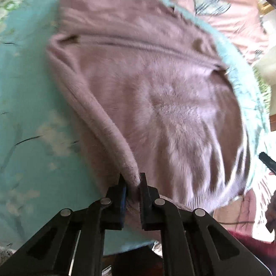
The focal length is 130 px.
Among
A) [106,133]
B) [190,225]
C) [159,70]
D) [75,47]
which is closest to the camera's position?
[190,225]

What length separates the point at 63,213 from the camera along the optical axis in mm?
60

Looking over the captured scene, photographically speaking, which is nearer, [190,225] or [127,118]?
[190,225]

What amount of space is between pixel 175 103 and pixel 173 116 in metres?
0.029

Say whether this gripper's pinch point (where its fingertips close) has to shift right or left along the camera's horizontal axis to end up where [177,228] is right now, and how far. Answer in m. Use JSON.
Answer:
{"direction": "right", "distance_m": 0.025}

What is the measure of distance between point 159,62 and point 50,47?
0.199 meters

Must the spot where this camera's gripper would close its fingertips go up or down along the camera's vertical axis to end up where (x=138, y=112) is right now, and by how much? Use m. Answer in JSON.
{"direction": "up", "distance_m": 0.074}

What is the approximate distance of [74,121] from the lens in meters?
0.152

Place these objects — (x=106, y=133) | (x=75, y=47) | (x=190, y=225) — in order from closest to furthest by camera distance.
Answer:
(x=190, y=225) → (x=106, y=133) → (x=75, y=47)

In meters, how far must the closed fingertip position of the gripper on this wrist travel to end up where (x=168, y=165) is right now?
0.067

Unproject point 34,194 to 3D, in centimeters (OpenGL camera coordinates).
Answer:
(-13.0, -7.0, -11.5)

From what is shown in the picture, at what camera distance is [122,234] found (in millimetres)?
145

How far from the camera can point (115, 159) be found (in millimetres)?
109

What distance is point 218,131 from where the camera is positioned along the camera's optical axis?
255 millimetres

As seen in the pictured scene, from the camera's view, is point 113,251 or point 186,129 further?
point 186,129

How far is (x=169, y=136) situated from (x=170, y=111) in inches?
1.73

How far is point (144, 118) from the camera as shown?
0.590 ft

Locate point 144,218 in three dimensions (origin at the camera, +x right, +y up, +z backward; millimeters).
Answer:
(4, -46, -64)

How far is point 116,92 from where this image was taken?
0.569ft

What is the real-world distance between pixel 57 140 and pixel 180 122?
0.185 m

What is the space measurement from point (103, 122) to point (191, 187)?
0.532 feet

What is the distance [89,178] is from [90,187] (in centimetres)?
1.2

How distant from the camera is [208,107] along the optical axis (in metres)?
0.255

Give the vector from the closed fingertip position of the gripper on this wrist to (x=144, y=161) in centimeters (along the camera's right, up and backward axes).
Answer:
(1.3, 0.8, -3.8)

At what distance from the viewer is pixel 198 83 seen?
0.262 meters

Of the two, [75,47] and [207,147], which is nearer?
[75,47]

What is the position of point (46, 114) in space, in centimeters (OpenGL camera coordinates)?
(-12.2, 3.2, -14.1)
